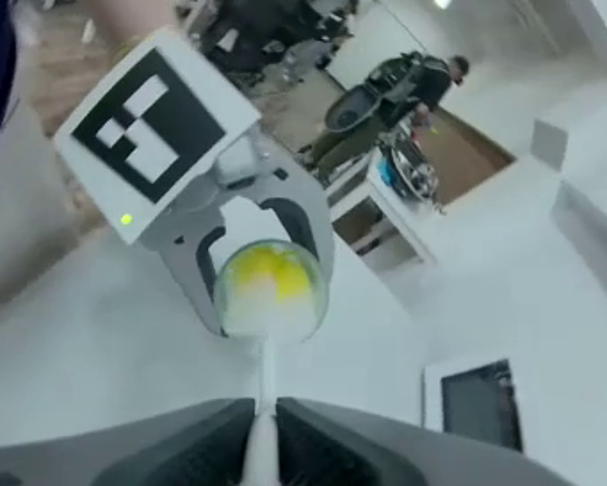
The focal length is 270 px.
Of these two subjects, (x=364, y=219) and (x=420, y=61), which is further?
(x=364, y=219)

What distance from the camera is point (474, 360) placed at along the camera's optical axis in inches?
20.11

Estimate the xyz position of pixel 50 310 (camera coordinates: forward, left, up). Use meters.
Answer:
(0.202, 0.263, -0.068)

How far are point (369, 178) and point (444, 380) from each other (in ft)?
2.663

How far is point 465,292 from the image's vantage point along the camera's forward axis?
4.018ft

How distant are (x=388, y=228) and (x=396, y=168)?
872 mm

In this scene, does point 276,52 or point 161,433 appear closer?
point 161,433

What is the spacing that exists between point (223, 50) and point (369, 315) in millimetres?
2009

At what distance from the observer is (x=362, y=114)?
6.086 ft

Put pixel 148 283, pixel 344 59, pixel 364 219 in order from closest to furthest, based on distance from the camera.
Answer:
1. pixel 148 283
2. pixel 364 219
3. pixel 344 59

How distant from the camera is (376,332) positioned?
56.1 centimetres

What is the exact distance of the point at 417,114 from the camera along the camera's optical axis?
6.099ft

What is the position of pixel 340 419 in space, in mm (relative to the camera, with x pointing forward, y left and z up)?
(78, -14, -57)

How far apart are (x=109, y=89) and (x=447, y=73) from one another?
2167 millimetres

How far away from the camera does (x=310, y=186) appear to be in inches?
7.26

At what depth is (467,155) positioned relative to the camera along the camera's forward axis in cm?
229.0

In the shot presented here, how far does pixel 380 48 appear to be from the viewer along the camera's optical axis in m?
4.444

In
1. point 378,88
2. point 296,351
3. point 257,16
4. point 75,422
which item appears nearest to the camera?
point 75,422

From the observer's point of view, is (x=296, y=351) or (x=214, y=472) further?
(x=296, y=351)

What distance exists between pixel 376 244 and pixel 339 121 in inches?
37.39

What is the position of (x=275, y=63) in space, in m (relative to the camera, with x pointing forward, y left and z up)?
(2.025, 0.199, 1.505)

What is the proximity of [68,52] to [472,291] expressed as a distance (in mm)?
3109

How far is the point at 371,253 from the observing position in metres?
1.958
